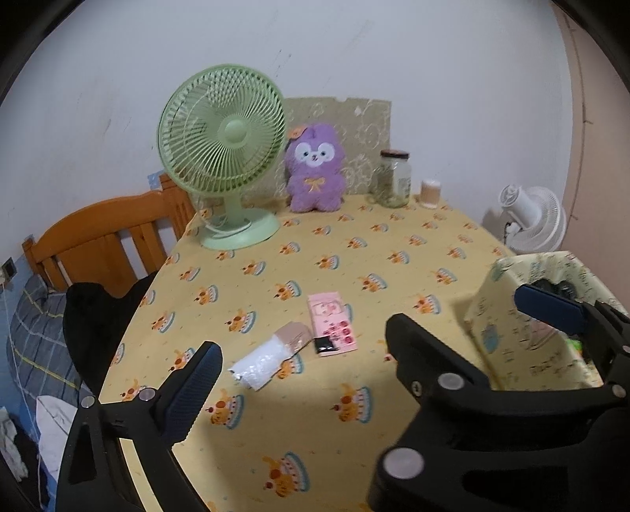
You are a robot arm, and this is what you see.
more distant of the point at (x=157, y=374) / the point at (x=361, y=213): the point at (x=361, y=213)
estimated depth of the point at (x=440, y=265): 36.4cm
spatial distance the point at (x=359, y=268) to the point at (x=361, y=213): 22.3cm
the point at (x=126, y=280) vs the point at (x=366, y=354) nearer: the point at (x=366, y=354)
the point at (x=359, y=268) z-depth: 36.8cm
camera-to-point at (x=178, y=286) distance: 34.7cm
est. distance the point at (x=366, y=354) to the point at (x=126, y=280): 84.9cm
